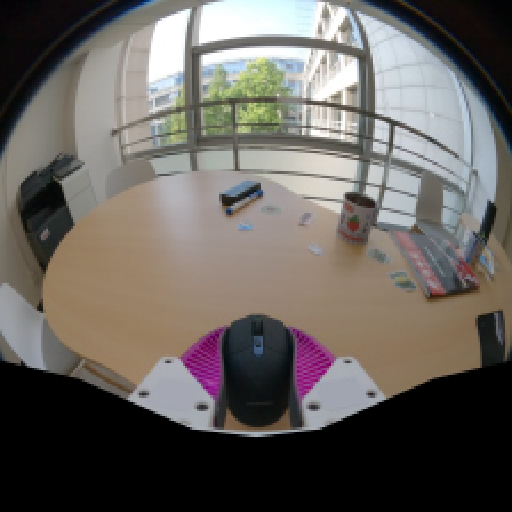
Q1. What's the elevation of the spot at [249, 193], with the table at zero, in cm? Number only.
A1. 2.3

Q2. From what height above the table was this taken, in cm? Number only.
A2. 22.0

